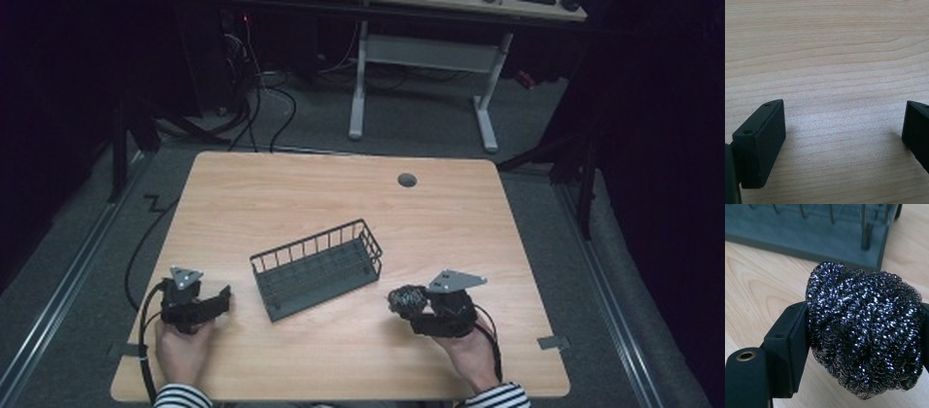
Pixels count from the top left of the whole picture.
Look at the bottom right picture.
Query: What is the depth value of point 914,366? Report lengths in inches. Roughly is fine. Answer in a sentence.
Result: The range from the camera to point 914,366 is 3in.
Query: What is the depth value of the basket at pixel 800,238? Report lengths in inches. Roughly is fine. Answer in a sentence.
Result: The range from the camera to the basket at pixel 800,238 is 9in.
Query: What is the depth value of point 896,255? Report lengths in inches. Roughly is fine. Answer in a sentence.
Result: The range from the camera to point 896,255 is 8in.
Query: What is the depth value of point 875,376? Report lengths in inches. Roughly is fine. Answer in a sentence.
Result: The range from the camera to point 875,376 is 3in.
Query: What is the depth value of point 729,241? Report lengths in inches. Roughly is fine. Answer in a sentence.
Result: The range from the camera to point 729,241 is 10in.
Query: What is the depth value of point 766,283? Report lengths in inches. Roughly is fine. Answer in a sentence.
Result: The range from the camera to point 766,283 is 9in.
